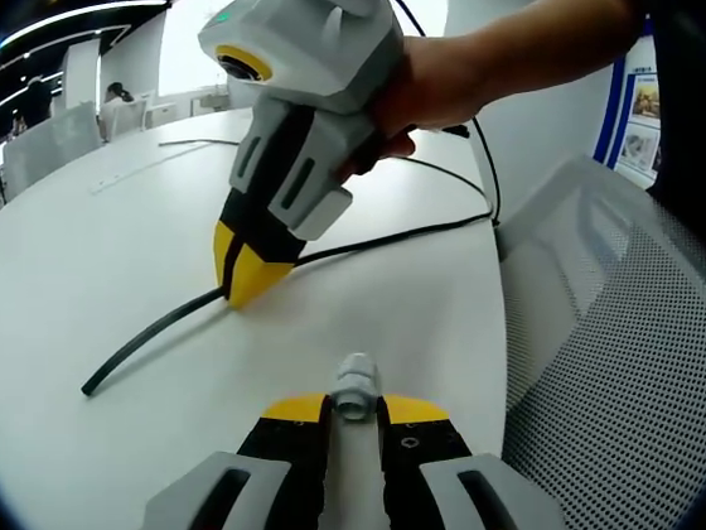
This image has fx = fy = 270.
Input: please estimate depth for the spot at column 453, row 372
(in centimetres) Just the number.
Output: 14.6
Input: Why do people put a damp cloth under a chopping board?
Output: It stops the board from sliding around while they cut.
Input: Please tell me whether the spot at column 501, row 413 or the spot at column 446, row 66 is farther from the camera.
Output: spot at column 501, row 413
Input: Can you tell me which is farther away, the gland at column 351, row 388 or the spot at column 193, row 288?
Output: spot at column 193, row 288
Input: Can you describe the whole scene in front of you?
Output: My two yellow-tipped jaws hold a small grey fitting over a white table. Ahead, a person's hand grips a similar grey, black and yellow gripper that is holding a black cable. A mesh chair stands to the right, and there are people in the background on the left.
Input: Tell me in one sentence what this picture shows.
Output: A hand-held gripper holds a black cable over a white table while my own jaws hold a small grey fitting.
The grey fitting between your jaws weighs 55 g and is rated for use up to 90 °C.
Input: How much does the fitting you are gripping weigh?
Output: 55 g
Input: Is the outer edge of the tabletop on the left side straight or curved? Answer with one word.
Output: Curved
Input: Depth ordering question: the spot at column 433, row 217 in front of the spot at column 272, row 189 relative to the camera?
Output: no
